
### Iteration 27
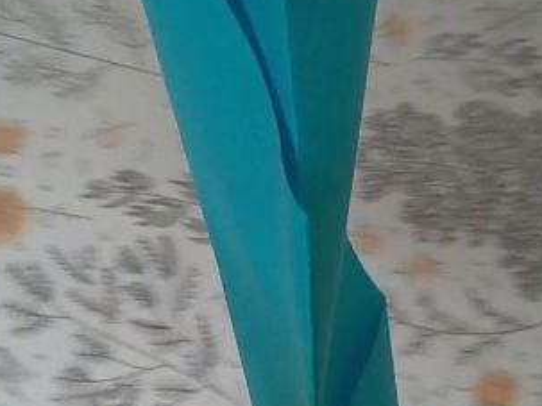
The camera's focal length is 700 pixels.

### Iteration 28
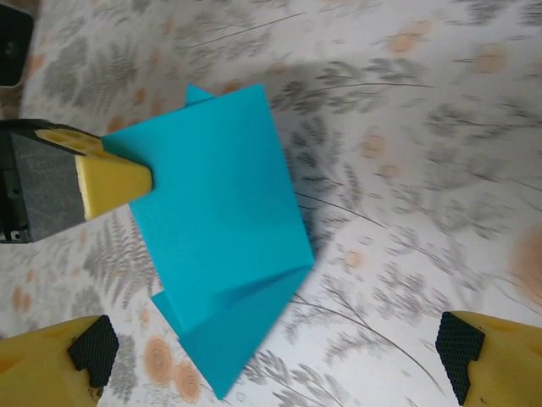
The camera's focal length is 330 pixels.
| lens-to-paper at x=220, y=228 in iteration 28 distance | 0.195 m |
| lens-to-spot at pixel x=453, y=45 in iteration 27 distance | 0.375 m |

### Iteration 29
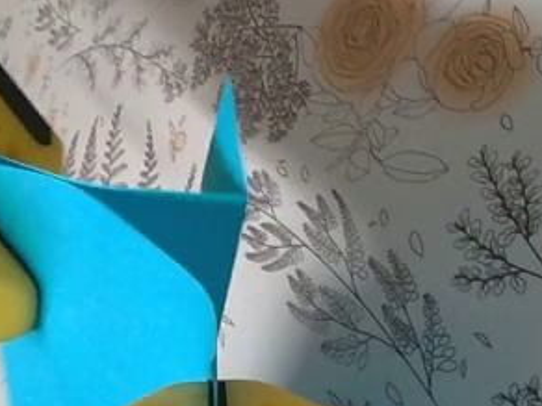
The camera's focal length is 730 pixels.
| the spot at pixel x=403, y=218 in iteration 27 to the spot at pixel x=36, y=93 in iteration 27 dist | 0.189 m |
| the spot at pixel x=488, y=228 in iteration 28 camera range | 0.156 m |
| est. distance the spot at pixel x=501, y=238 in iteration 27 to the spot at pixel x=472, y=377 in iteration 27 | 0.071 m |
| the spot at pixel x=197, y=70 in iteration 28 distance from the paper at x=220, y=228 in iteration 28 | 0.179 m |
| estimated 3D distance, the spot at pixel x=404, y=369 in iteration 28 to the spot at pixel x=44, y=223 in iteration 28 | 0.204 m |
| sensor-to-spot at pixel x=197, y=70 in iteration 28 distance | 0.303 m |
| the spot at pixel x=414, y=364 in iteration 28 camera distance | 0.168 m |
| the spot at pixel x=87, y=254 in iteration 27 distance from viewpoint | 0.324 m |
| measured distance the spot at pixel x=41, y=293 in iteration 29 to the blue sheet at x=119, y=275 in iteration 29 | 0.032 m |
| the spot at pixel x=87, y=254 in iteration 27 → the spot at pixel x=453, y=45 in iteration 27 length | 0.218 m |
